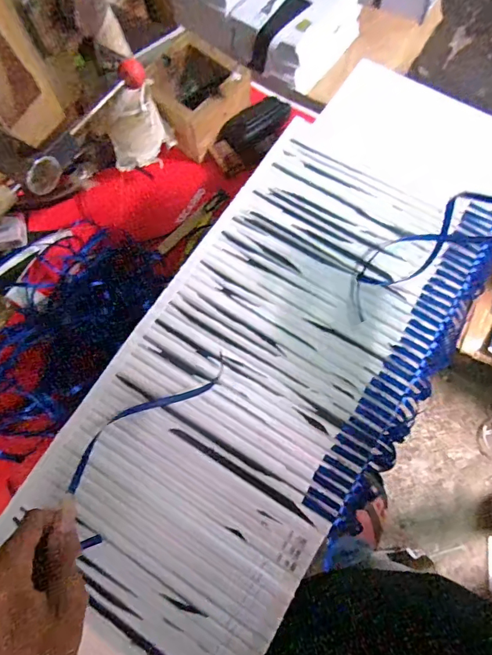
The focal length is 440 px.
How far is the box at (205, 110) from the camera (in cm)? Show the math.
Edges: (244, 66), (178, 146)
Real size ≈ 14.8 cm
Size in the image = sqrt((244 - 178)^2 + (146 - 66)^2) = 104 px
Depth = focal length * real size / size in the image = 440 * 14.8 / 104 = 62.6 cm
